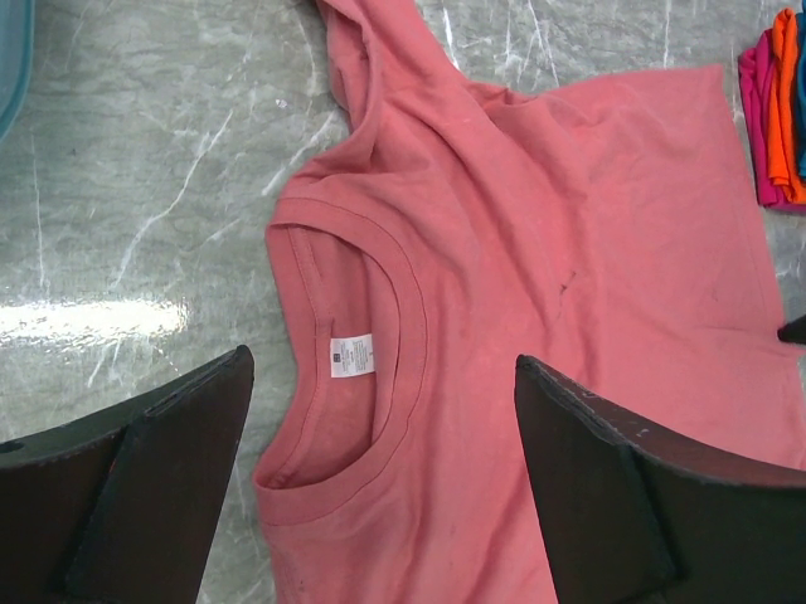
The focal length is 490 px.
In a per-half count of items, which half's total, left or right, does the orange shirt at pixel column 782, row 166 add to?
right

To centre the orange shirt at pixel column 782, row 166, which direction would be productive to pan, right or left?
right

